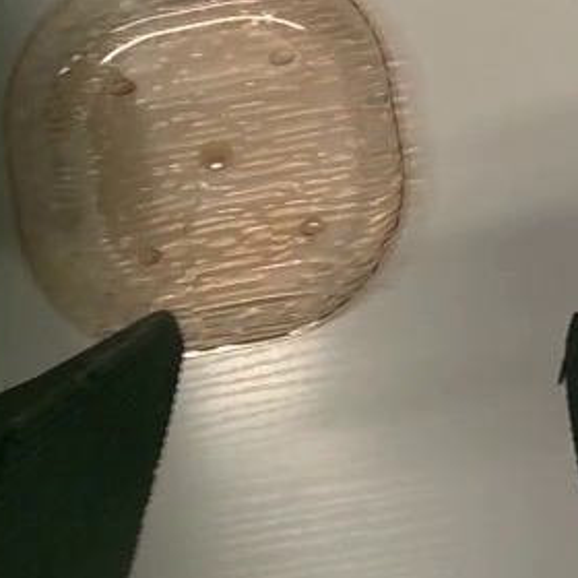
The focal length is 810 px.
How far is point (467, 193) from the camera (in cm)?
30.1
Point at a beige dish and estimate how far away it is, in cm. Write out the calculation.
Position in the image: (205, 151)
Edges: (14, 181), (397, 118)
Apparent size = √((397 - 14)² + (181 - 118)²) = 388 px
Real size ≈ 14.5 cm
Depth = focal length × real size / apparent size = 810 × 14.5 / 388 = 30.3 cm
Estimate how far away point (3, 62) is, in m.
0.307
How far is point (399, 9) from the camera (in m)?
0.305
